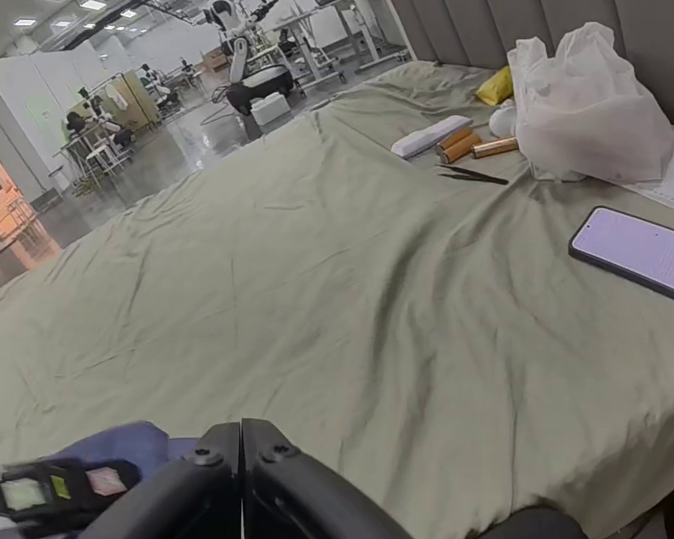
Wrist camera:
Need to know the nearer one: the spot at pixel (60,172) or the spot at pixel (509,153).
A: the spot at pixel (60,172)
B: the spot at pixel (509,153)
B

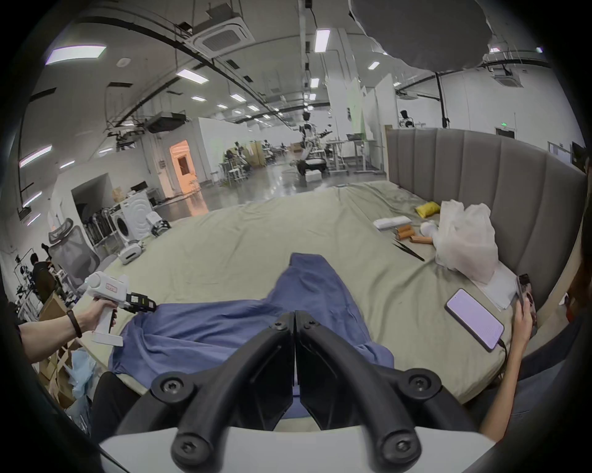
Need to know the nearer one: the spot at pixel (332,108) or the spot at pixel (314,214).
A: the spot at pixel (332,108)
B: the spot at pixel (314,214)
B

